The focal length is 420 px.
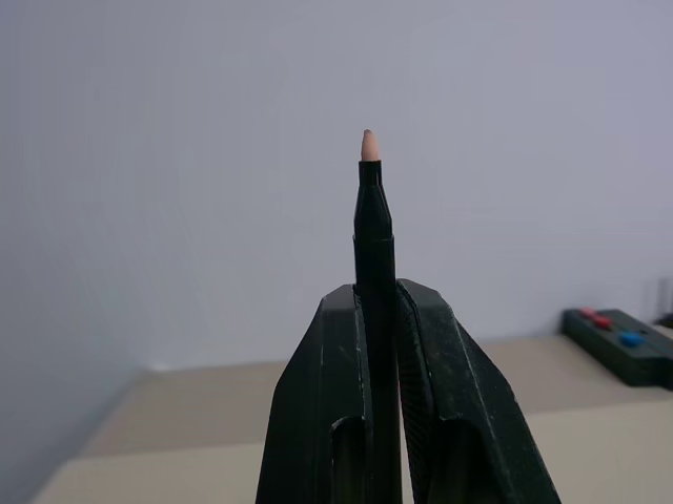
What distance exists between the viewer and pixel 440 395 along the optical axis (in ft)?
0.20

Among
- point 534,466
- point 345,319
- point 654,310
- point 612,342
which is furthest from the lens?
point 654,310

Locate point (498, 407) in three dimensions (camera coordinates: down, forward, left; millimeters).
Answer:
(23, 61, -23)

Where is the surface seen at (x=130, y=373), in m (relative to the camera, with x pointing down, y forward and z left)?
(0.162, 0.548, 0.282)

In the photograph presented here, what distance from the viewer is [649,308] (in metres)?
0.65

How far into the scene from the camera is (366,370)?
6.7 cm

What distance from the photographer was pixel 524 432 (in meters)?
0.06

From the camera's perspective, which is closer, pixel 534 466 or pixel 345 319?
pixel 534 466

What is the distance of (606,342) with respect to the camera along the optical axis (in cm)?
53.2

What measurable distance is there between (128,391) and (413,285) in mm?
566

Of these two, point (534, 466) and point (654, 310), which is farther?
point (654, 310)

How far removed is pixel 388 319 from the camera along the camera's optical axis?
9.2 cm

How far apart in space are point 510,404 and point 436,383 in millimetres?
11

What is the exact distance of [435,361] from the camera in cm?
6.6

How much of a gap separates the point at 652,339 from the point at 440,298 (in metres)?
0.58

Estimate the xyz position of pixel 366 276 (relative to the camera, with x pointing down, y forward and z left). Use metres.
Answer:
(0.005, 0.093, -0.006)

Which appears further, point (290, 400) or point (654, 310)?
point (654, 310)

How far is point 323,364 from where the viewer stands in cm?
6.7

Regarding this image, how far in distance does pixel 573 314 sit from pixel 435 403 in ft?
2.11

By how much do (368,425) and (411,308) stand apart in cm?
2.7

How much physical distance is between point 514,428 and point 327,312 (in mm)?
38

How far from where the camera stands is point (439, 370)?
0.212 feet

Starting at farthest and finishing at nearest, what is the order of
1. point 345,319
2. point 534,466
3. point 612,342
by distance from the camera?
1. point 612,342
2. point 345,319
3. point 534,466
